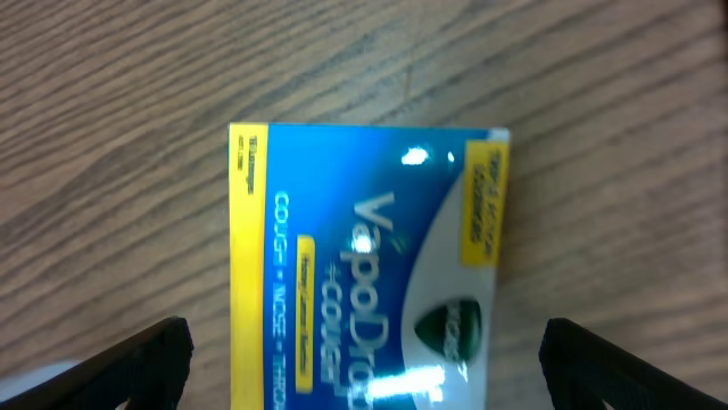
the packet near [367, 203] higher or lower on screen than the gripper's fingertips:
Higher.
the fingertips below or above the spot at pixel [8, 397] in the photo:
Above.
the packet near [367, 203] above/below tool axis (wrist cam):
Up 3 centimeters.
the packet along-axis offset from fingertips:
2 centimeters.
